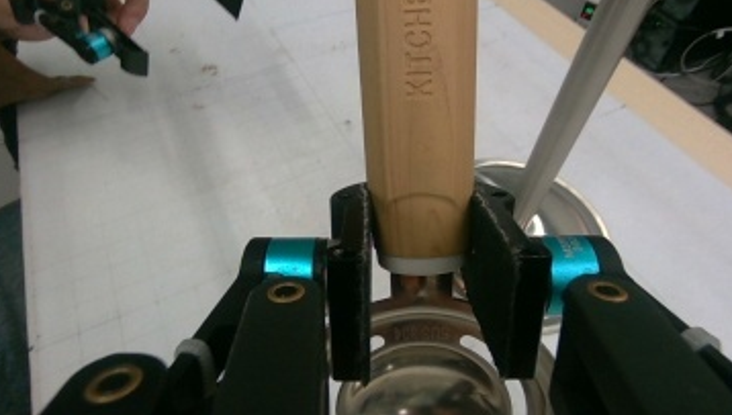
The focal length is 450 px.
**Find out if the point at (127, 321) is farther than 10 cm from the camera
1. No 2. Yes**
2

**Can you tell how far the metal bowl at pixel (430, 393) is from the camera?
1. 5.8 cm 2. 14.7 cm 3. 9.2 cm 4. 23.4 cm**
3

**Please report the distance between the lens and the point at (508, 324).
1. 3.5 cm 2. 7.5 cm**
2

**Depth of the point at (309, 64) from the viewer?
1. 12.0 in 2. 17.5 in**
2

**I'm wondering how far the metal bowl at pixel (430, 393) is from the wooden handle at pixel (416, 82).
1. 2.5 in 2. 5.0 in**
1

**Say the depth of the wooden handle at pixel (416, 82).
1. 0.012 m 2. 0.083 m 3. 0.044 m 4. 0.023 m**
2

